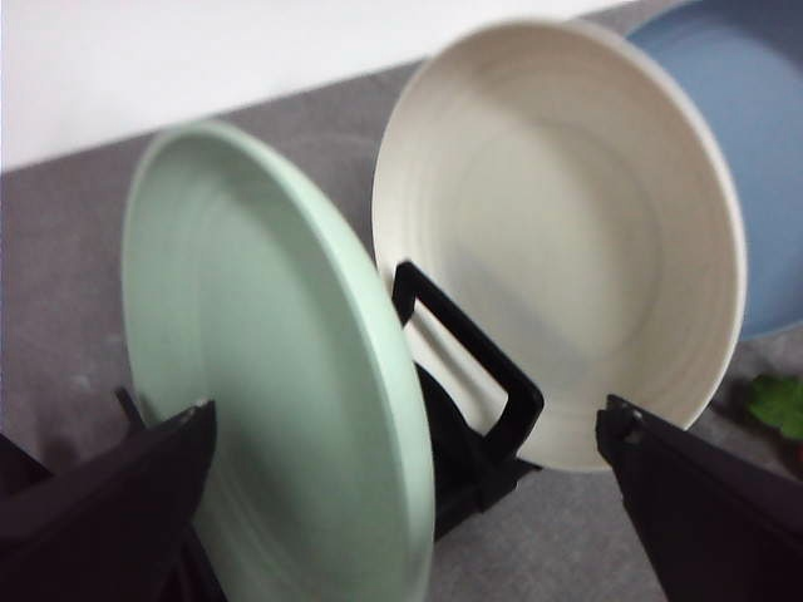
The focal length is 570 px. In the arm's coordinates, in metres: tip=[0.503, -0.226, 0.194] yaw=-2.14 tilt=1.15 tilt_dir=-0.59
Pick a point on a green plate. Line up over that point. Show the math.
Green plate: pixel (270, 375)
Where the gripper would land: (409, 424)
Gap right in the picture ≈ -0.048 m
Gap up in the picture ≈ 0.053 m
Picture right, in the arm's axes = (cos(yaw), sin(yaw)) = (cos(-2.14), sin(-2.14)) = (-0.539, -0.842)
Picture up, in the arm's axes = (-sin(yaw), cos(yaw)) = (0.842, -0.539)
Move = gap right · picture right + gap up · picture up = -0.048 · (-0.539, -0.842) + 0.053 · (0.842, -0.539) = (0.070, 0.012) m
Target = tip + move = (0.503, -0.226) + (0.070, 0.012) = (0.573, -0.214) m
Length of the move = √(0.070² + 0.012²) = 0.071 m
Lined up before the move (within 0.02 m)? 0.071 ≥ 0.02, so no
